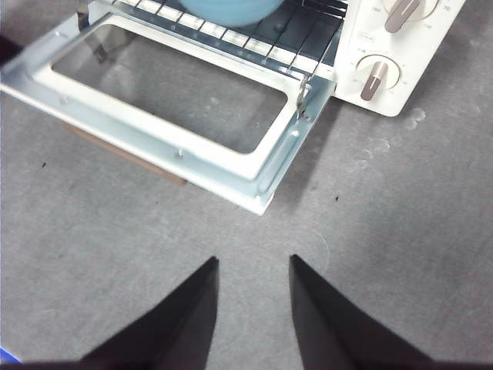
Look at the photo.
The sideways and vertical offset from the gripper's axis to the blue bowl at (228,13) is 2 cm left and 10 cm up.
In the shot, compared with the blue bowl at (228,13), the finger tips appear lower.
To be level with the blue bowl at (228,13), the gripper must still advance 21 cm.
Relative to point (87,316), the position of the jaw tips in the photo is higher.
